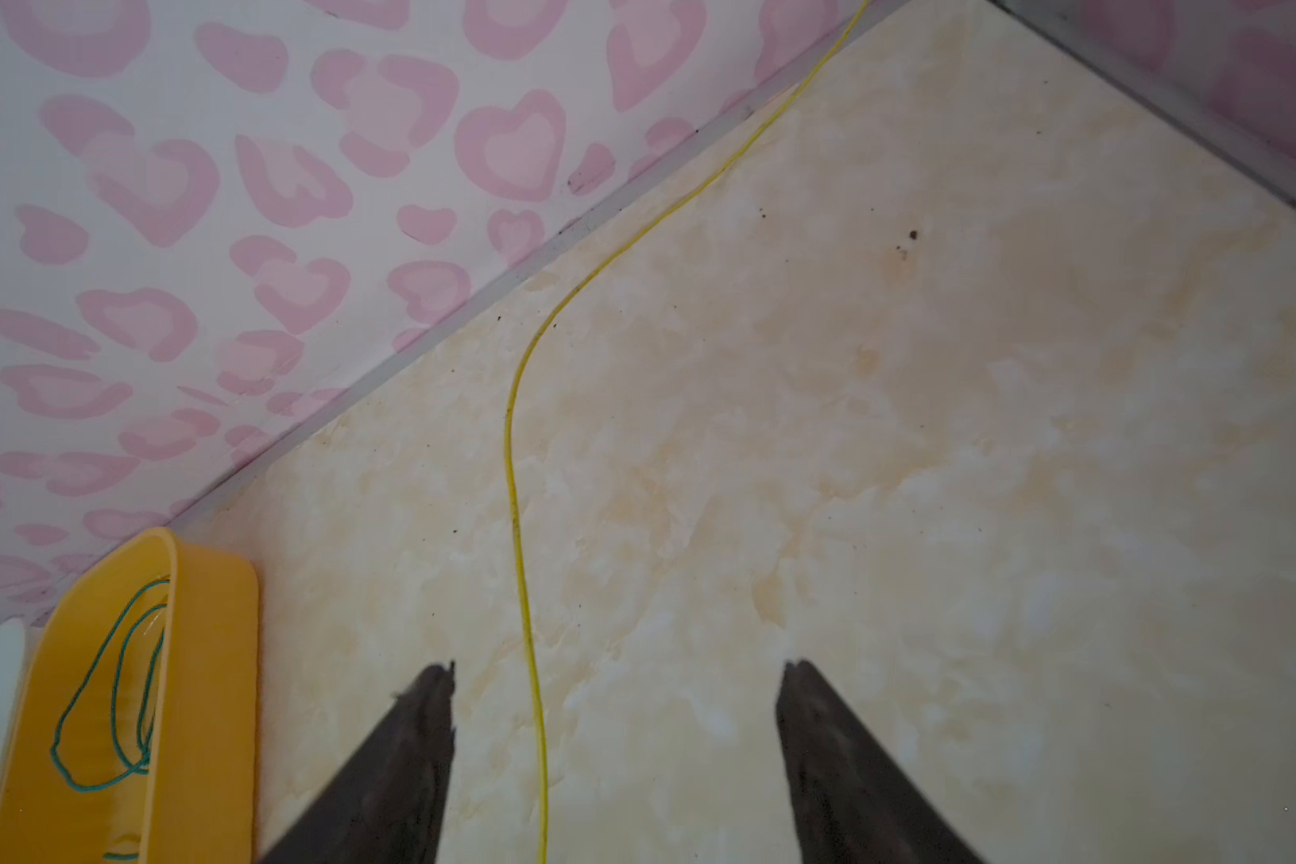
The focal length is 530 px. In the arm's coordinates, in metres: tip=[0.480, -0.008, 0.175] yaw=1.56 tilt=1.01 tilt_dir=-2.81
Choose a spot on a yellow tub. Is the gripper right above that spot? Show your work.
Yellow tub: pixel (174, 815)
Where the gripper would land: (789, 678)
Offset right in the picture ~ -0.313 m
Offset up in the picture ~ -0.058 m
Picture right, in the arm's axes = (cos(yaw), sin(yaw)) = (cos(1.56), sin(1.56)) = (0.011, 1.000)
Picture up, in the arm's axes = (-sin(yaw), cos(yaw)) = (-1.000, 0.011)
Move = offset right * picture right + offset up * picture up = -0.313 * (0.011, 1.000) + (-0.058) * (-1.000, 0.011) = (0.055, -0.314) m
Target = tip + move = (0.480, -0.008) + (0.055, -0.314) = (0.535, -0.322) m
Distance to move = sqrt(0.055**2 + (-0.314)**2) = 0.319 m
Lined up (within 0.02 m)? 0.319 >= 0.02, so no
